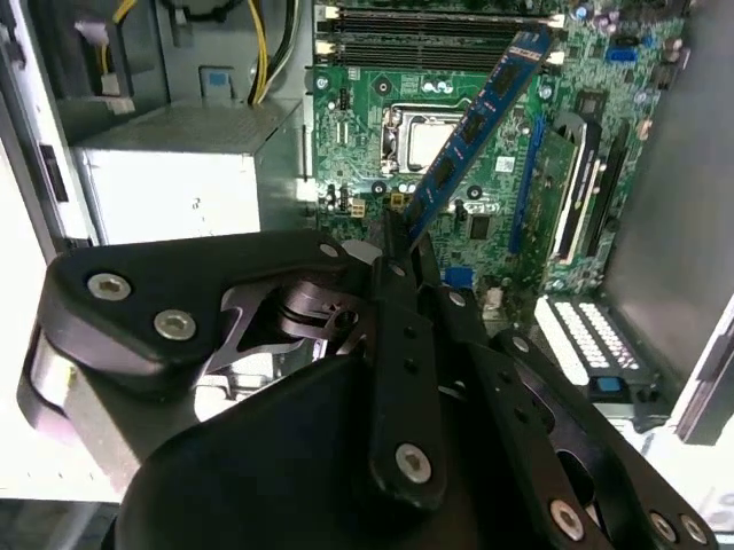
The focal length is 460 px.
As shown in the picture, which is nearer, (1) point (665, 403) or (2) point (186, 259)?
(2) point (186, 259)

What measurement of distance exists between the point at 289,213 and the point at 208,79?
12.3 centimetres

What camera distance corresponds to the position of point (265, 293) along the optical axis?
0.10 meters

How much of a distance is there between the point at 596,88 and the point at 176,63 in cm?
29.8

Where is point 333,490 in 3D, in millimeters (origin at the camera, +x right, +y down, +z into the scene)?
(-5, 31, 64)

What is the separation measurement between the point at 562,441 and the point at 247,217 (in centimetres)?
16.5

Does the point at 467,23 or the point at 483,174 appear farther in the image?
the point at 483,174

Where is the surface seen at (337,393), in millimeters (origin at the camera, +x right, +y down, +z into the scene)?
(-5, 22, 81)

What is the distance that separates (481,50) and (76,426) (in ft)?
1.03

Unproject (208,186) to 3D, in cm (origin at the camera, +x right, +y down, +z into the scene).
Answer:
(-7.2, -3.9, 20.9)

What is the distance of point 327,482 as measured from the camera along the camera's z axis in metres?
0.07

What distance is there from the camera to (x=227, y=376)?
259mm

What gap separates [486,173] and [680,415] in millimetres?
201

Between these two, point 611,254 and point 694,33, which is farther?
point 611,254

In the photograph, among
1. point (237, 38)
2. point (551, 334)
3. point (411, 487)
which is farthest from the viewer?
point (551, 334)

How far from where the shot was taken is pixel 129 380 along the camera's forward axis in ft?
0.23

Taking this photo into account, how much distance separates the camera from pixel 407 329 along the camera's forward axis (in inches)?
3.85

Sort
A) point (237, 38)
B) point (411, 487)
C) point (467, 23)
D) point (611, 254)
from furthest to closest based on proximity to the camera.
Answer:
point (611, 254) → point (237, 38) → point (467, 23) → point (411, 487)

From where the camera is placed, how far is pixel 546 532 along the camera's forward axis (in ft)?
0.20

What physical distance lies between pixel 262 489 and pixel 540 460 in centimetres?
4.7

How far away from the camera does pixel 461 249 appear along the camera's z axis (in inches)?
14.95

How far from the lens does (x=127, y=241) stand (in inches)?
8.81

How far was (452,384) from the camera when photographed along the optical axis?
102mm
